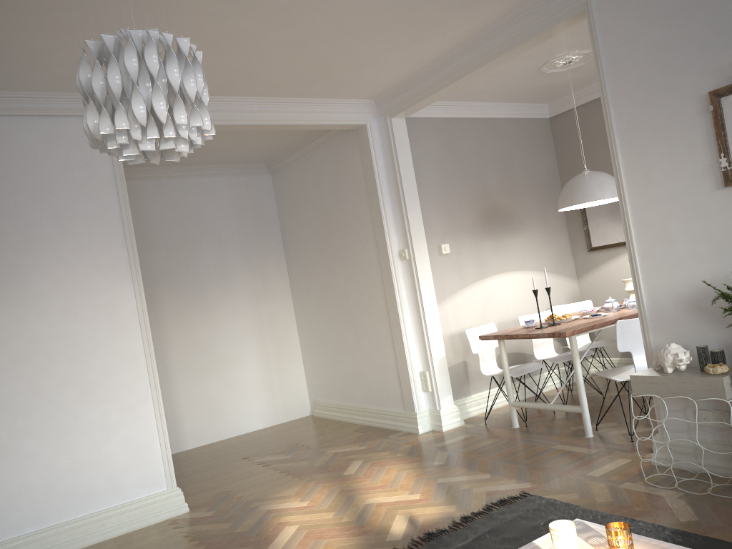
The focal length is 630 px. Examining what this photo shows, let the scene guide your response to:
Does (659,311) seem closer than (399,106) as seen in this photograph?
Yes

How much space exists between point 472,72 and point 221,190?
322 cm

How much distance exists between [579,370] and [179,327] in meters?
3.84

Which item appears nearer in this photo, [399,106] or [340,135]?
[399,106]

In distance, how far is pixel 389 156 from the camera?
17.5 feet

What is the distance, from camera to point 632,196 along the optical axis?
3502 millimetres

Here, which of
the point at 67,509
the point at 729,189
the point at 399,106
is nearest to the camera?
the point at 729,189

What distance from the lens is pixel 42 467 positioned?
380cm

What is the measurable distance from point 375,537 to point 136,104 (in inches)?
95.7

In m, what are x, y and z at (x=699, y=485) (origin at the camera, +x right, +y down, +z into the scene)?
(1.67, 1.01, 3.18)

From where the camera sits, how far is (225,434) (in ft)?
21.1

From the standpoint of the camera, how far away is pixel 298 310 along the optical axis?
22.5 ft

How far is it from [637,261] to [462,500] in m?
1.65

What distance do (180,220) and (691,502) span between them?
5.09 metres

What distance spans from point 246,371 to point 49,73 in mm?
3678

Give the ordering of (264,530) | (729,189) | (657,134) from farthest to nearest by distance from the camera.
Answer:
(264,530) → (657,134) → (729,189)

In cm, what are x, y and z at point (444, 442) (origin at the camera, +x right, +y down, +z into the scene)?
(60, 120, 482)

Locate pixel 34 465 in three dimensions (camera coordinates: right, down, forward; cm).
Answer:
(-198, 108, 378)

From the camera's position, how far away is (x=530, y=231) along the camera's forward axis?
20.4 ft

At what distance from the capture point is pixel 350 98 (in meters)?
5.09

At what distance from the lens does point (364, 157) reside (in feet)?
17.7

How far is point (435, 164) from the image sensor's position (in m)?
5.65

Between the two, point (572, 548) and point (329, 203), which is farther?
point (329, 203)
